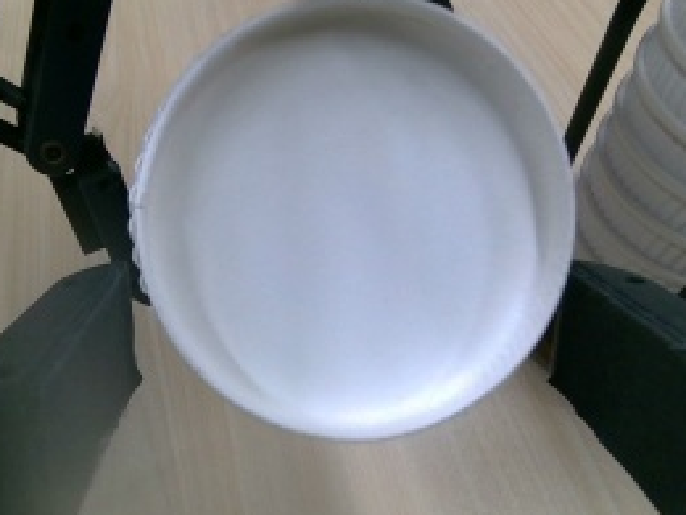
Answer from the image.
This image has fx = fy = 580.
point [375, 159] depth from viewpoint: 9.2 centimeters
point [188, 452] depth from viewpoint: 20.8 centimeters
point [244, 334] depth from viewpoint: 9.1 centimeters
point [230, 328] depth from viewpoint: 9.1 centimeters
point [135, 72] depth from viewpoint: 33.7 centimeters
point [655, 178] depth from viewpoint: 16.6 centimeters
